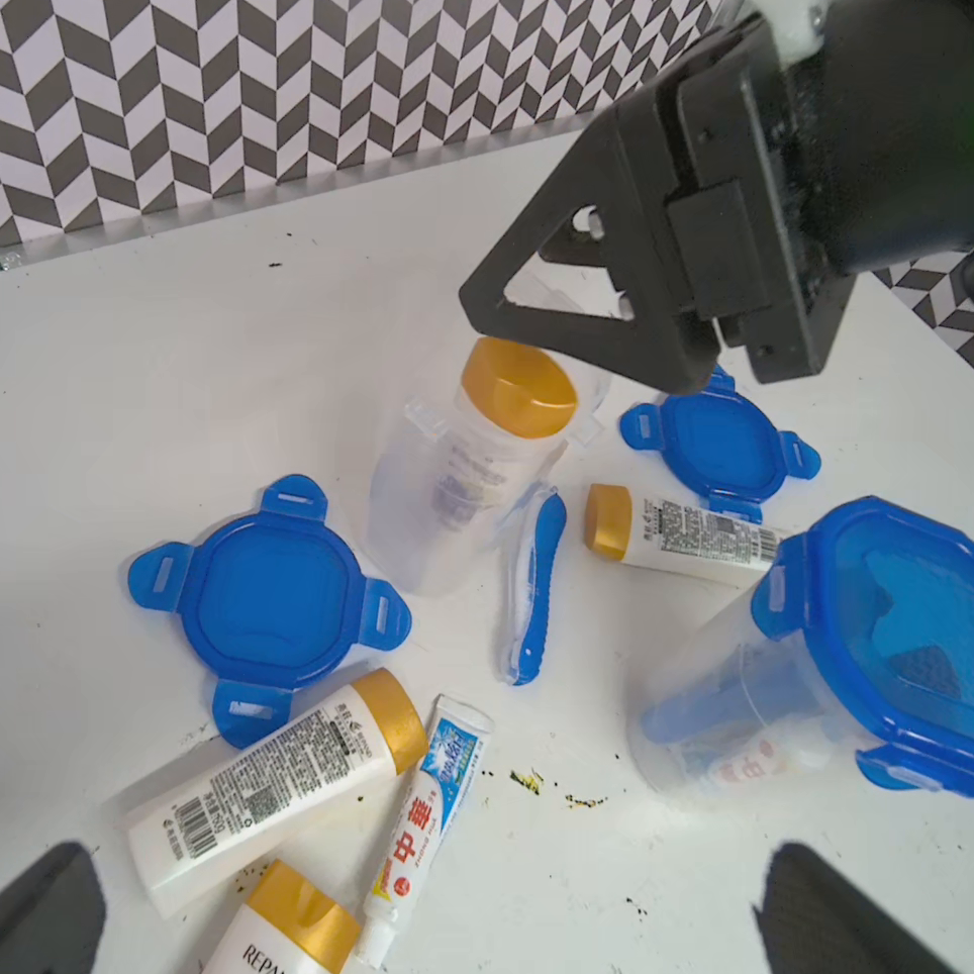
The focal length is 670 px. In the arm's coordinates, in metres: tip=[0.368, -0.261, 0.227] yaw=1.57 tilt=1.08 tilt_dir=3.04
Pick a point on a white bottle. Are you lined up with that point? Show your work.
White bottle: at (518, 388)
Going straight down, the gripper lands at: (305, 934)
Offset right in the image ≈ 0.056 m
Offset up in the image ≈ 0.148 m
Image right, in the arm's axes = (cos(yaw), sin(yaw)) = (cos(1.57), sin(1.57)) = (0.001, 1.000)
Image up, in the arm's axes = (-sin(yaw), cos(yaw)) = (-1.000, 0.001)
Move = offset right × image right + offset up × image up = 0.056 × (0.001, 1.000) + 0.148 × (-1.000, 0.001) = (-0.148, 0.056) m
Goal = tip + move = (0.368, -0.261) + (-0.148, 0.056) = (0.220, -0.205) m
Length of the move = √((-0.148)² + 0.056²) = 0.158 m
Lined up (within 0.02 m)? 0.158 ≥ 0.02, so no
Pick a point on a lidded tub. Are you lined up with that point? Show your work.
Lidded tub: at (725, 720)
Going straight down, the gripper lands at: (305, 934)
Offset right in the image ≈ 0.151 m
Offset up in the image ≈ 0.064 m
Image right, in the arm's axes = (cos(yaw), sin(yaw)) = (cos(1.57), sin(1.57)) = (0.001, 1.000)
Image up, in the arm's axes = (-sin(yaw), cos(yaw)) = (-1.000, 0.001)
Move = offset right × image right + offset up × image up = 0.151 × (0.001, 1.000) + 0.064 × (-1.000, 0.001) = (-0.064, 0.151) m
Goal = tip + move = (0.368, -0.261) + (-0.064, 0.151) = (0.304, -0.110) m
Length of the move = √((-0.064)² + 0.151²) = 0.164 m
Lined up (within 0.02 m)? 0.164 ≥ 0.02, so no
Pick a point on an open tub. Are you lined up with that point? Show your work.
Open tub: at (419, 519)
Going straight down, the gripper lands at: (305, 934)
Offset right in the image ≈ 0.037 m
Offset up in the image ≈ 0.143 m
Image right, in the arm's axes = (cos(yaw), sin(yaw)) = (cos(1.57), sin(1.57)) = (0.001, 1.000)
Image up, in the arm's axes = (-sin(yaw), cos(yaw)) = (-1.000, 0.001)
Move = offset right × image right + offset up × image up = 0.037 × (0.001, 1.000) + 0.143 × (-1.000, 0.001) = (-0.143, 0.037) m
Goal = tip + move = (0.368, -0.261) + (-0.143, 0.037) = (0.225, -0.224) m
Length of the move = √((-0.143)² + 0.037²) = 0.148 m
Lined up (within 0.02 m)? 0.148 ≥ 0.02, so no
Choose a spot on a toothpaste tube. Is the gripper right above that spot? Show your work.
Toothpaste tube: at (425, 813)
Going straight down, the gripper lands at: (305, 934)
Offset right in the image ≈ 0.048 m
Offset up in the image ≈ 0.041 m
Image right, in the arm's axes = (cos(yaw), sin(yaw)) = (cos(1.57), sin(1.57)) = (0.001, 1.000)
Image up, in the arm's axes = (-sin(yaw), cos(yaw)) = (-1.000, 0.001)
Move = offset right × image right + offset up × image up = 0.048 × (0.001, 1.000) + 0.041 × (-1.000, 0.001) = (-0.041, 0.048) m
Goal = tip + move = (0.368, -0.261) + (-0.041, 0.048) = (0.327, -0.213) m
Length of the move = √((-0.041)² + 0.048²) = 0.063 m
Lined up (within 0.02 m)? 0.063 ≥ 0.02, so no
